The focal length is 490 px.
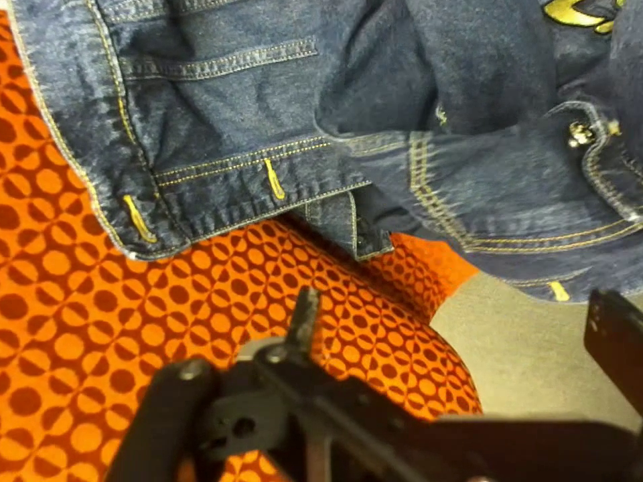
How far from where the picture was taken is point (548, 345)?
54.23 inches

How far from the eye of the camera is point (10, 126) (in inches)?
9.68

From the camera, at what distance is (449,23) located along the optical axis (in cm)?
31.8

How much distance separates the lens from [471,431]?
8.9 cm

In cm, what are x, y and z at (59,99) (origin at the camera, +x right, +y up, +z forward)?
(-13.3, 7.3, 26.3)

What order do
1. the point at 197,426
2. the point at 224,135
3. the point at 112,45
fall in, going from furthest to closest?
1. the point at 224,135
2. the point at 112,45
3. the point at 197,426

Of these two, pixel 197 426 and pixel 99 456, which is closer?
pixel 197 426

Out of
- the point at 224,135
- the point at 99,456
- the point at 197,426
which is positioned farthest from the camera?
the point at 224,135

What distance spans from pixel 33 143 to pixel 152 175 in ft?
0.20

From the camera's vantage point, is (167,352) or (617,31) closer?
(167,352)

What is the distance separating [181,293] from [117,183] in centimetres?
7.0

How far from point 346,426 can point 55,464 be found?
0.18 meters

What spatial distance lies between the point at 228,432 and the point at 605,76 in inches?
15.14

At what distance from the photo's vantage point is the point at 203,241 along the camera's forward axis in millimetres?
313

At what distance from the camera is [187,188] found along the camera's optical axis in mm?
312

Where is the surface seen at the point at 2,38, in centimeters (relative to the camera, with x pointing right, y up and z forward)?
(-16.0, 10.2, 26.1)

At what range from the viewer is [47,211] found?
250mm

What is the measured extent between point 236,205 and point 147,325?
0.10 metres

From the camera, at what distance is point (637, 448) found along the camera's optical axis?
74 millimetres

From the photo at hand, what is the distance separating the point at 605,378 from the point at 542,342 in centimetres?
23.4

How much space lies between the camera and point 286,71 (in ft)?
1.11

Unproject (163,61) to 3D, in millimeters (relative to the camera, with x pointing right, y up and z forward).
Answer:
(-96, 110, 309)

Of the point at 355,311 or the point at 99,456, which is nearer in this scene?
the point at 99,456
